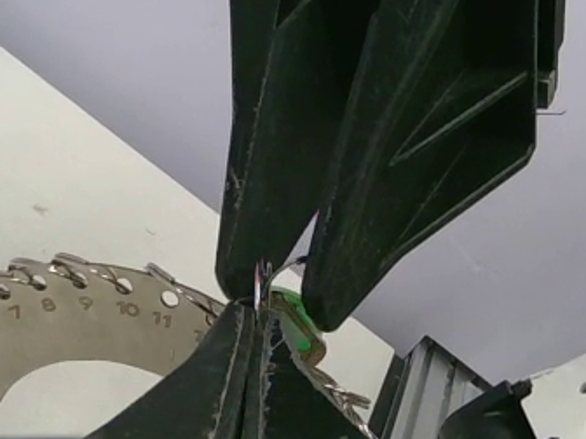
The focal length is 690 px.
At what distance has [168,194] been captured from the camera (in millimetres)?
681

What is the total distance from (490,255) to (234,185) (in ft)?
1.883

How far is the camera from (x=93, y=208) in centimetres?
58.9

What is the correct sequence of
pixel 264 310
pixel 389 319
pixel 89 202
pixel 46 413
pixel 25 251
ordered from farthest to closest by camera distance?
pixel 389 319 → pixel 89 202 → pixel 25 251 → pixel 46 413 → pixel 264 310

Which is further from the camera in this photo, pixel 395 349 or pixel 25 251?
pixel 395 349

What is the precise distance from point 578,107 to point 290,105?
1.768 feet

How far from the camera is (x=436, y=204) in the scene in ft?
0.549

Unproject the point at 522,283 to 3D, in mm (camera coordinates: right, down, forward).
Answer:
(228, 64, 686)

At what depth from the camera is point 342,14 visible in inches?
6.52

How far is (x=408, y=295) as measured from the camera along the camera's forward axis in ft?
2.378

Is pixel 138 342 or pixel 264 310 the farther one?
pixel 138 342

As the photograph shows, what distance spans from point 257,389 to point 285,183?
0.071 m

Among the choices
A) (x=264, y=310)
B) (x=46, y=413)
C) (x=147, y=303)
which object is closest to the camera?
(x=264, y=310)

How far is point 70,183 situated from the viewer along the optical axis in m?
0.599

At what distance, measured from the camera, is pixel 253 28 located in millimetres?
157

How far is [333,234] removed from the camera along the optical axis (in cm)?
14.2

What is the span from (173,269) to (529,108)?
1.472 ft

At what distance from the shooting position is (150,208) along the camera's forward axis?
25.23 inches

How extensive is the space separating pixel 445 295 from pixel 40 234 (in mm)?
406

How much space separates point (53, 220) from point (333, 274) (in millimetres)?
450

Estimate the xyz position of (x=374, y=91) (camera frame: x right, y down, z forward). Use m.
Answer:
(0.017, -0.026, 0.143)

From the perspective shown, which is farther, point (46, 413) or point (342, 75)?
point (46, 413)

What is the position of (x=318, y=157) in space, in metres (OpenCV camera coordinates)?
(0.006, -0.015, 0.170)
